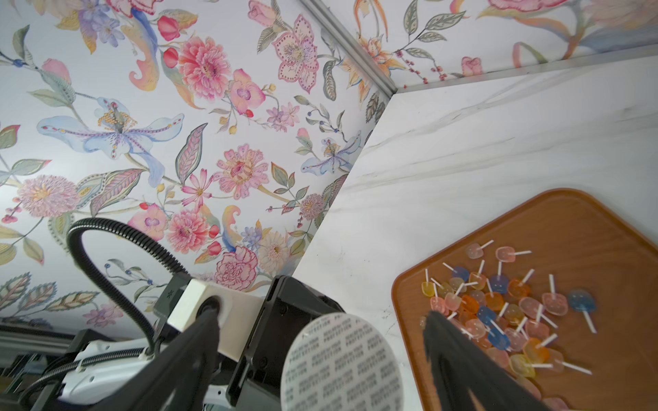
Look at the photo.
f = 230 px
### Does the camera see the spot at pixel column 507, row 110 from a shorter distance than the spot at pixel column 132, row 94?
yes

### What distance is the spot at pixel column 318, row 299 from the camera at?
It's 18.5 centimetres away.

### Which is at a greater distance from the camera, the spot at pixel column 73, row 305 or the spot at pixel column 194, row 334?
The more distant is the spot at pixel column 73, row 305.

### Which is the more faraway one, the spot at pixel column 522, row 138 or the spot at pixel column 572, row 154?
The spot at pixel column 522, row 138 is more distant.

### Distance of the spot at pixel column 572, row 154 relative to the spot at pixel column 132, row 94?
About 84.0 centimetres, straight-line.

